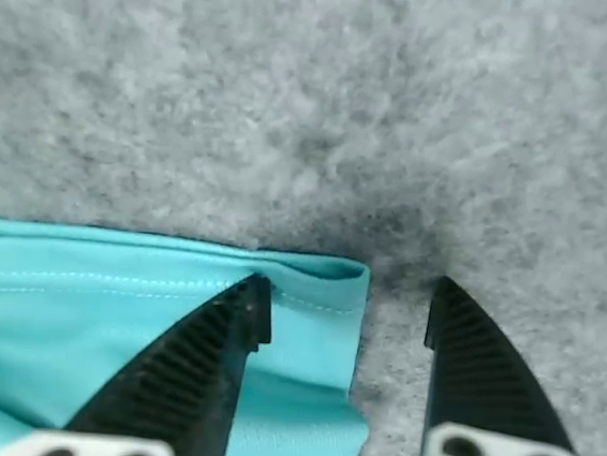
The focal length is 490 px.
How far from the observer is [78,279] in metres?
0.134

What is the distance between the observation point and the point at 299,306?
138mm

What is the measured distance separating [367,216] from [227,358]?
46mm

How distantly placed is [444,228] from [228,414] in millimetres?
65

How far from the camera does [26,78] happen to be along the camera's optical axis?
103 millimetres

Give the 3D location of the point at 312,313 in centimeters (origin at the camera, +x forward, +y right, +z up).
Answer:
(14.0, 0.3, -2.5)

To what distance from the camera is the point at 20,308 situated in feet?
0.464

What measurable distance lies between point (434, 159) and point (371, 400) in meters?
0.094

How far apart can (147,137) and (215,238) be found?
32 millimetres

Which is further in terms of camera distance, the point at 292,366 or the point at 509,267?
the point at 292,366

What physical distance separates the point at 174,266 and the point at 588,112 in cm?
10.4

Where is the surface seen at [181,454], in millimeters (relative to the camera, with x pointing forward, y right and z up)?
(78, -20, -36)

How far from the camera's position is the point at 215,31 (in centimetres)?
9.5

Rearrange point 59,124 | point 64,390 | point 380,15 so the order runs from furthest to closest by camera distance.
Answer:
point 64,390 > point 59,124 > point 380,15

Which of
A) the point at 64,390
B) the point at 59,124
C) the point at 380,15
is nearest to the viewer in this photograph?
the point at 380,15

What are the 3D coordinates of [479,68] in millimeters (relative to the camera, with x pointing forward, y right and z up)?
(94, 34, 31)

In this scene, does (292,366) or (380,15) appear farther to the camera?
(292,366)

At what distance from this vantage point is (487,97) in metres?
0.098

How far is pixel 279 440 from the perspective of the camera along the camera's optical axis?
158 millimetres

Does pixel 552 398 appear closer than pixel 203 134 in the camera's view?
No

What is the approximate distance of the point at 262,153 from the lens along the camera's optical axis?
11.1 centimetres

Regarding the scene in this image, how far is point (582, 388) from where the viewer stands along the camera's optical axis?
0.492 feet

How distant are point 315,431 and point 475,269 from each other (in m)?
0.075
